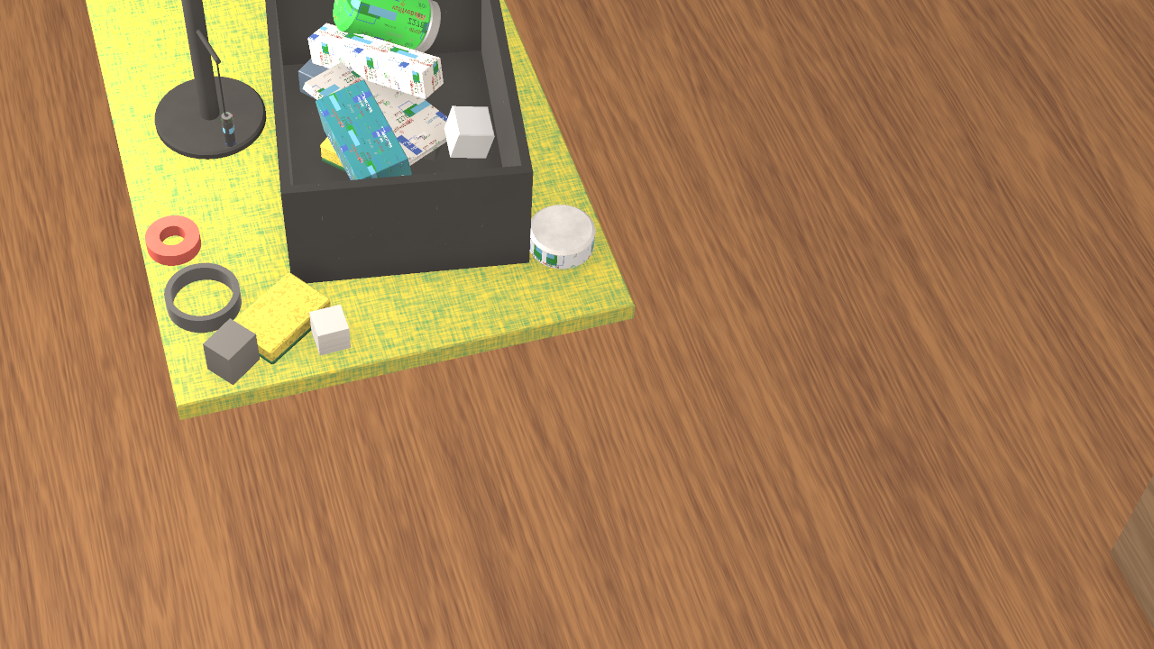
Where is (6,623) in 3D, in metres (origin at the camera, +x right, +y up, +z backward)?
(-0.948, -0.497, -2.986)

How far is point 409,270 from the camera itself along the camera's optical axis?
2263 millimetres

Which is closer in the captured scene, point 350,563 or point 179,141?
point 179,141

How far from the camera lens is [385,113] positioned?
7.507ft

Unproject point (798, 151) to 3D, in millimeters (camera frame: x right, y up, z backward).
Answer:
(460, 359, -3732)

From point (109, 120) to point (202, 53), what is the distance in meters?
1.477

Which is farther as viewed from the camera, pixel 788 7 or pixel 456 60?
pixel 788 7

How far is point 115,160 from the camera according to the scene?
362.6 cm

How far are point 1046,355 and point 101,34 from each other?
1876 mm

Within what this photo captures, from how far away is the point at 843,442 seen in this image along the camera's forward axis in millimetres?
3290

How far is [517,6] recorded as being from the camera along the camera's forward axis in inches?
155.92

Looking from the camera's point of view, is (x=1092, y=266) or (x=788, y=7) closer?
(x=1092, y=266)

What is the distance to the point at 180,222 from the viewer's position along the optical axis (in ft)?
7.468

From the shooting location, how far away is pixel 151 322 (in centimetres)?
338.2

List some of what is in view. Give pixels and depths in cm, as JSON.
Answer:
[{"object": "box", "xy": [377, 60], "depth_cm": 228.5}]

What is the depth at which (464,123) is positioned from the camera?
2.262 meters

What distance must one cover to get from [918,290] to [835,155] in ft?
1.243

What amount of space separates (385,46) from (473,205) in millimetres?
272
